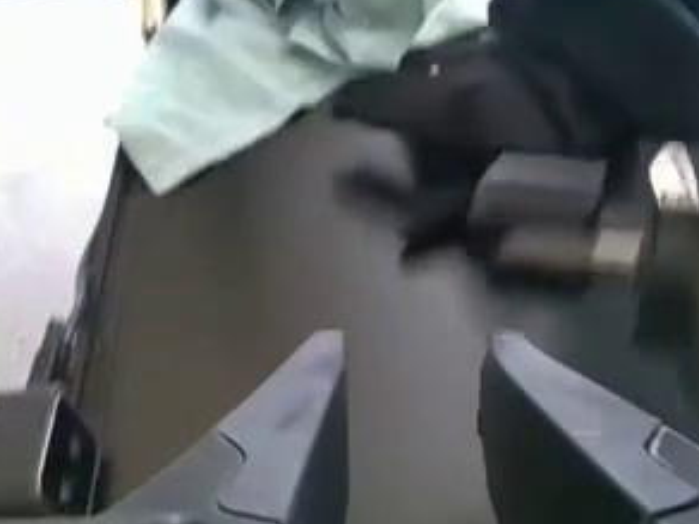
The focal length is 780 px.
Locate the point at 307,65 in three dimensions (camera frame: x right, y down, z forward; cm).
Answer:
(-2.7, -12.6, 49.7)

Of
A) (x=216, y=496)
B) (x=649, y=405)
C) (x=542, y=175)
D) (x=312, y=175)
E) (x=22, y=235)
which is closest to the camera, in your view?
(x=216, y=496)

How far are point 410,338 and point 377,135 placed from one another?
0.486 ft

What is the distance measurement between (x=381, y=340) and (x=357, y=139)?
0.480ft

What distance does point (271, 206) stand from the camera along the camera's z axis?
42.1cm

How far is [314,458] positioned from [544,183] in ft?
0.529

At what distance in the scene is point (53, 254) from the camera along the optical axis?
1.600m

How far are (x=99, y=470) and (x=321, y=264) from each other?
142mm

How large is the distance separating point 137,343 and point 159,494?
31.3 cm

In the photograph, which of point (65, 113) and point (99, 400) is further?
point (65, 113)

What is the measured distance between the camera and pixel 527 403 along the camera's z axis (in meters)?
0.083

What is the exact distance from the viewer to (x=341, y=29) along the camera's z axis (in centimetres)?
50.3

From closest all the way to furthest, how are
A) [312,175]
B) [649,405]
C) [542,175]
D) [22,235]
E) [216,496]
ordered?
[216,496], [542,175], [649,405], [312,175], [22,235]

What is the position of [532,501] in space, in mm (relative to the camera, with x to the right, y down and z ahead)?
(19, 25, 84)

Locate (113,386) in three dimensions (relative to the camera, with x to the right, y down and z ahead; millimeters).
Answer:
(-105, 55, 349)

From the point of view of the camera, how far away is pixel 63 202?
1708 millimetres

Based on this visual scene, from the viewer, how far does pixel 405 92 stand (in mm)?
407

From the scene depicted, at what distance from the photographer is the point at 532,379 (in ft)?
0.287

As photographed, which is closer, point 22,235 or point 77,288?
point 77,288

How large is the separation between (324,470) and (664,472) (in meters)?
0.031

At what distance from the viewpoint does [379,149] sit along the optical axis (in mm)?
450

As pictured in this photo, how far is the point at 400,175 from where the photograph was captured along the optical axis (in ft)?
1.426
